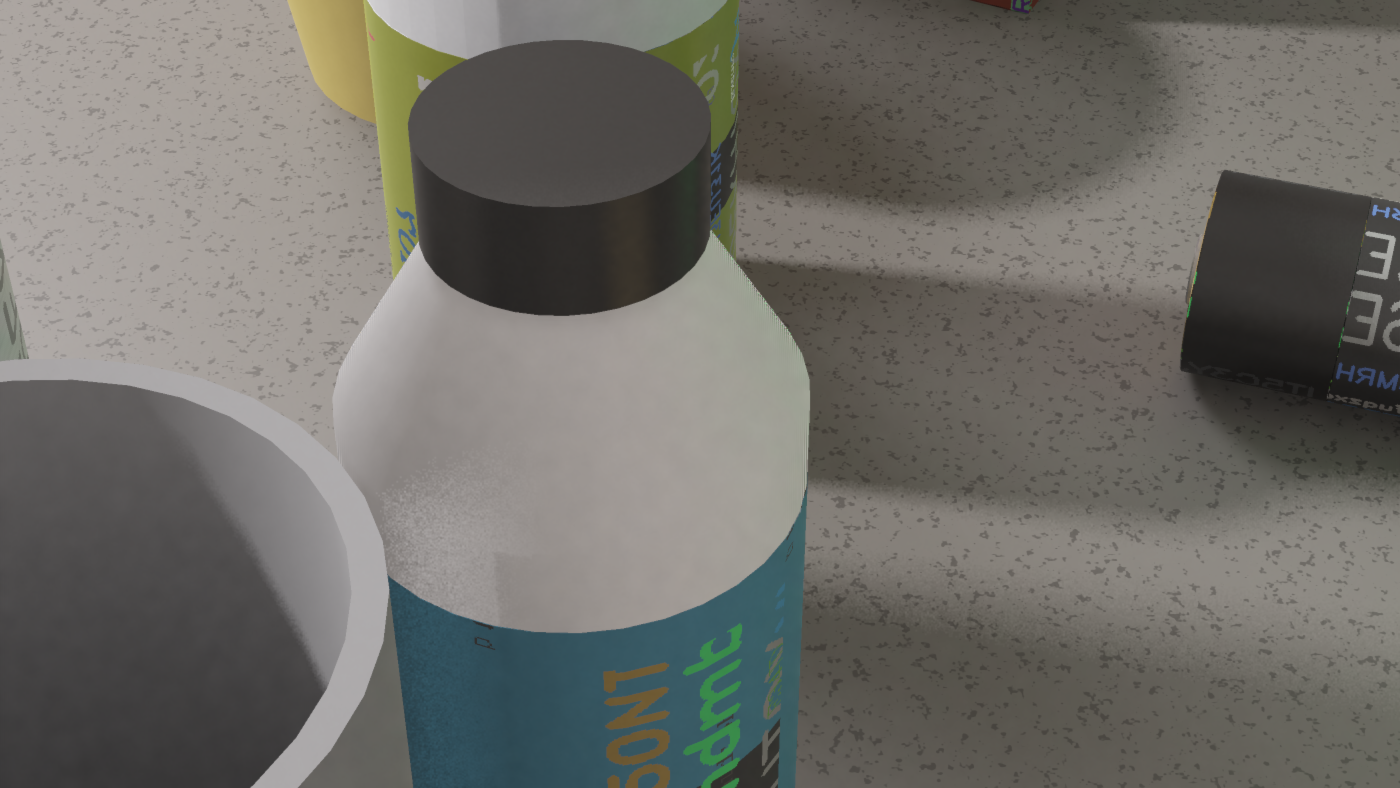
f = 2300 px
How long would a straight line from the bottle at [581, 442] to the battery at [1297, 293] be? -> approx 161 millimetres
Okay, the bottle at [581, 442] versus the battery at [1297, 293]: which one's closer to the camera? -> It looks like the bottle is nearer.
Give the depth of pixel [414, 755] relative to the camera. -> 261 millimetres, roughly.
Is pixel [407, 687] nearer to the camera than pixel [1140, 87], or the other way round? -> Pixel [407, 687] sits closer.
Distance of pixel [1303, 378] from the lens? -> Looks like 357 millimetres.
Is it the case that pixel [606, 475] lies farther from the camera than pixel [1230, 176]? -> no
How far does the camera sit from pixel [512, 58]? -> I'd estimate 237 millimetres.
